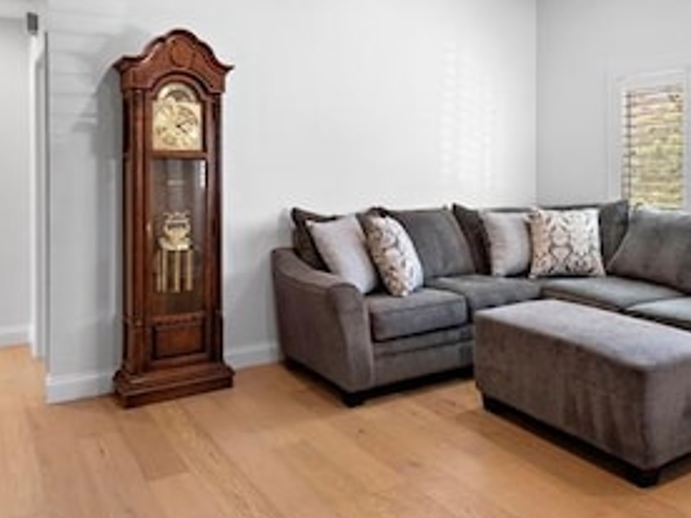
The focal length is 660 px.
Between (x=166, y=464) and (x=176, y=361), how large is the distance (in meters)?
0.84

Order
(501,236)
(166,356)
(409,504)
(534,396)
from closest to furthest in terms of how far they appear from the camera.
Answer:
(409,504)
(534,396)
(166,356)
(501,236)

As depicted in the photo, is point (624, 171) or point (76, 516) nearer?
point (76, 516)

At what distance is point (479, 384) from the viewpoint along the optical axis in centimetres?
328

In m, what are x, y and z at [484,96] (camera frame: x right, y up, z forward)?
(1.08, 1.26, 4.86)

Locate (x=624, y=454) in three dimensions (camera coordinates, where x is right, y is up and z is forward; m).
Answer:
(1.08, -0.74, 2.53)

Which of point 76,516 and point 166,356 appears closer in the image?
point 76,516

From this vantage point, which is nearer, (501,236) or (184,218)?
(184,218)

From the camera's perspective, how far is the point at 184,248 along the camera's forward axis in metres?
3.61

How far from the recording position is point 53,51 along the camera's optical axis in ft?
11.0

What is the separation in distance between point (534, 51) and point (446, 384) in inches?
112

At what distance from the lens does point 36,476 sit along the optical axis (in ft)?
9.15

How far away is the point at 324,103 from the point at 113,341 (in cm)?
185

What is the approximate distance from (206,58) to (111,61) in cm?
49

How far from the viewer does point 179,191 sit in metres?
3.61

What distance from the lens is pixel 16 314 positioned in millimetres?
4587

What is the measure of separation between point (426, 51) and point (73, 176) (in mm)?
2464

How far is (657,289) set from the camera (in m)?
3.82

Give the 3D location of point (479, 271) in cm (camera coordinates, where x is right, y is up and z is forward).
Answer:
(91, -7, 435)

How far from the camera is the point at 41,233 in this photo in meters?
3.88

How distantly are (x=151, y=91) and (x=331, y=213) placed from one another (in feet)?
4.54

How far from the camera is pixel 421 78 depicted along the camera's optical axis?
4.51 metres

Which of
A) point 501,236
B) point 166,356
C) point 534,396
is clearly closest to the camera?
point 534,396
